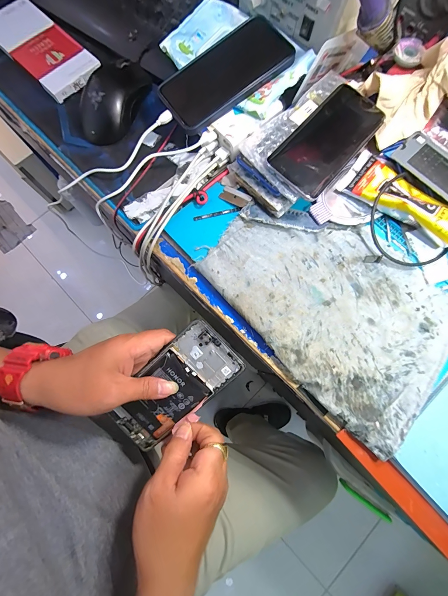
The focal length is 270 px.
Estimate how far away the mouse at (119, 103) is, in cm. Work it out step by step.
Opposite edges: (131, 62), (88, 142)
Physical size across the line of sight: about 12.1 cm
Size in the image = sqrt((131 - 88)^2 + (142 - 62)^2) = 91 px
Depth = focal length * physical size / size in the image = 270 * 12.1 / 91 = 35.9 cm
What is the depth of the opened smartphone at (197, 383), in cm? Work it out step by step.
Opposite edges: (121, 429), (224, 340)
Physical size across the line of sight: about 14.8 cm
Size in the image = sqrt((224 - 121)^2 + (429 - 340)^2) = 136 px
Depth = focal length * physical size / size in the image = 270 * 14.8 / 136 = 29.4 cm
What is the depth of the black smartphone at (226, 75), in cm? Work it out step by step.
Opposite edges: (172, 116), (282, 35)
Physical size across the line of sight: about 16.8 cm
Size in the image = sqrt((282 - 172)^2 + (116 - 35)^2) = 137 px
Depth = focal length * physical size / size in the image = 270 * 16.8 / 137 = 33.1 cm
